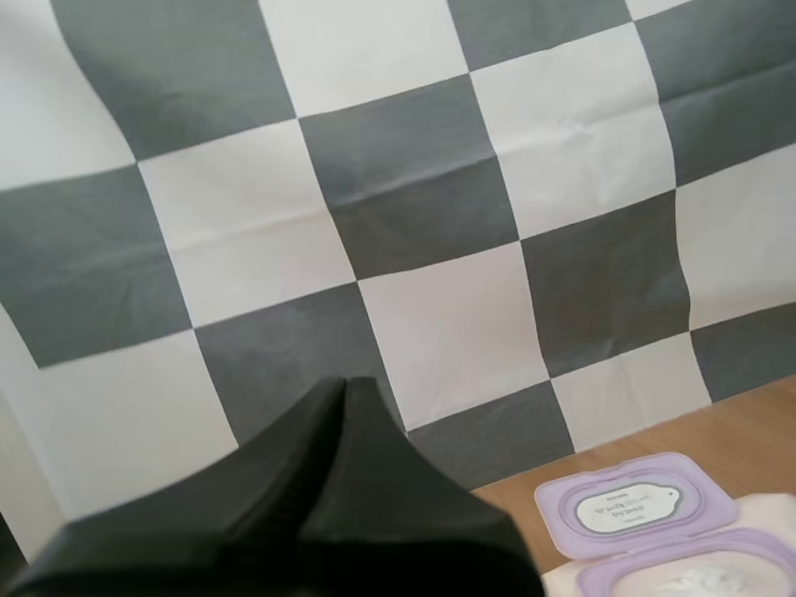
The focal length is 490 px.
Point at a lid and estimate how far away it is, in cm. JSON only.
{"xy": [648, 500], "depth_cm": 31.1}
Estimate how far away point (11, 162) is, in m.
0.403
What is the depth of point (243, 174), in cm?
42.1
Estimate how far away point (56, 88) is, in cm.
39.9
